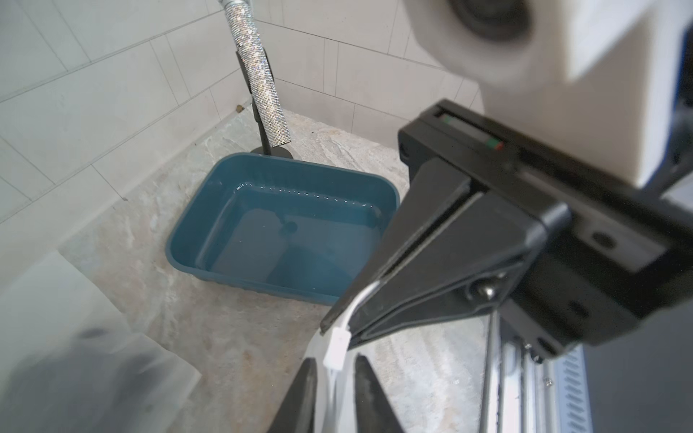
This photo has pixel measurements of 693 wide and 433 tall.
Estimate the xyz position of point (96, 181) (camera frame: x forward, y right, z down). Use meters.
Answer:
(0.452, -0.448, -0.081)

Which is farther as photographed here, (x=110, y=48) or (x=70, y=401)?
(x=110, y=48)

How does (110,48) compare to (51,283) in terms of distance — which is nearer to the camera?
(51,283)

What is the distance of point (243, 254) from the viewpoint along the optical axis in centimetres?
42.3

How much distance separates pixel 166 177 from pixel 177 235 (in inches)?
7.77

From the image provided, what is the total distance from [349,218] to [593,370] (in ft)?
1.43

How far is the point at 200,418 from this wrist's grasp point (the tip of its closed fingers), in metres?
0.31

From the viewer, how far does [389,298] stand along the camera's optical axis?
0.09m

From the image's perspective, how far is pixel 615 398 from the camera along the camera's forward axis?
0.34m

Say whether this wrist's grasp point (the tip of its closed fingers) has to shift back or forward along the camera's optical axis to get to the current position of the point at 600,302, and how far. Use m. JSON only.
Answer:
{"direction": "back", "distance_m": 0.018}

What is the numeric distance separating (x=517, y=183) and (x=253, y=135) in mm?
628

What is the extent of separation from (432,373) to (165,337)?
14.98 inches

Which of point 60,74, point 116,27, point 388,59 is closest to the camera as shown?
point 60,74

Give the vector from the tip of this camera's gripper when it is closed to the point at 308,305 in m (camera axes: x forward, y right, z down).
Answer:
(0.287, -0.044, 0.065)

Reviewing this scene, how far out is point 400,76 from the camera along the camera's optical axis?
55.9 centimetres

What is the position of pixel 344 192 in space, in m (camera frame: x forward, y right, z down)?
(0.495, 0.015, -0.066)

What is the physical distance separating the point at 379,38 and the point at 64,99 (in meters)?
0.57

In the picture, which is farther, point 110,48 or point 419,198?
point 110,48

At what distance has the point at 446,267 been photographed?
3.20 inches

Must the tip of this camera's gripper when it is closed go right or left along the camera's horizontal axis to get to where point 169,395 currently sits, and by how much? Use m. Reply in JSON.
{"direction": "left", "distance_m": 0.211}

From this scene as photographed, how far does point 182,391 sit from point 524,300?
15.08 inches

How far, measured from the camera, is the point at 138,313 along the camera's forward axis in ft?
1.17

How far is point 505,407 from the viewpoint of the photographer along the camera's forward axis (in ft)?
1.07

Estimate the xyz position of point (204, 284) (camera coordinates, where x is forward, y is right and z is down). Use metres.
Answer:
(0.387, -0.211, 0.086)

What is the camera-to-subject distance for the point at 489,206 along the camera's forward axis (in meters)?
0.08

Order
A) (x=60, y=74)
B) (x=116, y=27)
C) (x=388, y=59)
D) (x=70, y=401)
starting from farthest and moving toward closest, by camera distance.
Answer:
1. (x=388, y=59)
2. (x=116, y=27)
3. (x=60, y=74)
4. (x=70, y=401)

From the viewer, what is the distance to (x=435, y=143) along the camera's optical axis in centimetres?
10.1
